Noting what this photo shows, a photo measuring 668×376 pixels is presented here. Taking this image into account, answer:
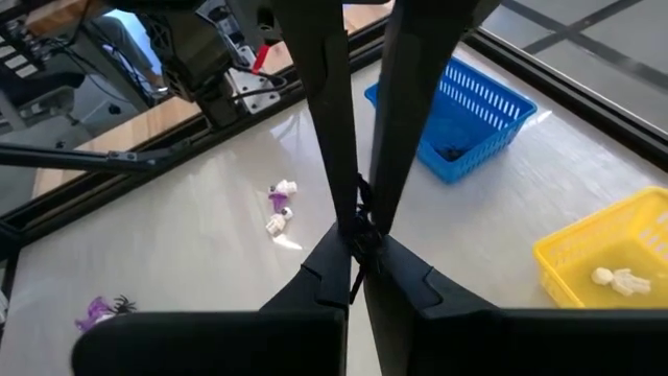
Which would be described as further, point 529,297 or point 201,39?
point 201,39

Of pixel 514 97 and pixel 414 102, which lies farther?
pixel 514 97

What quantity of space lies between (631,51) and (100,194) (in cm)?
205.7

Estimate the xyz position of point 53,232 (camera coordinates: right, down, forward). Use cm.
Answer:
(-41.1, 6.9, 49.6)

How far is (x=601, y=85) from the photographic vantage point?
4.731ft

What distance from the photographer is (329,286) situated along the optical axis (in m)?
0.067

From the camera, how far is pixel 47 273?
1.476 ft

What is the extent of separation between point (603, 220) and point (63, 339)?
0.552 metres

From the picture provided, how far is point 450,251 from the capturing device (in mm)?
328

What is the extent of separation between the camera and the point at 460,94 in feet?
1.356

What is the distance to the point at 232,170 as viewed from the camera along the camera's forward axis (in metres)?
0.471

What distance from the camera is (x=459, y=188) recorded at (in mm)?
365

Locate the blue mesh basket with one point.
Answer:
(464, 104)

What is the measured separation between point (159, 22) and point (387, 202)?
0.389 metres

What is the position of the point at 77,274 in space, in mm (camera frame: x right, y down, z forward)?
(-330, 114, 435)

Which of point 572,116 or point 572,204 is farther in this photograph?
point 572,116

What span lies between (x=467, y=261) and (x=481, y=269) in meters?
0.014

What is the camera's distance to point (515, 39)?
5.697 feet
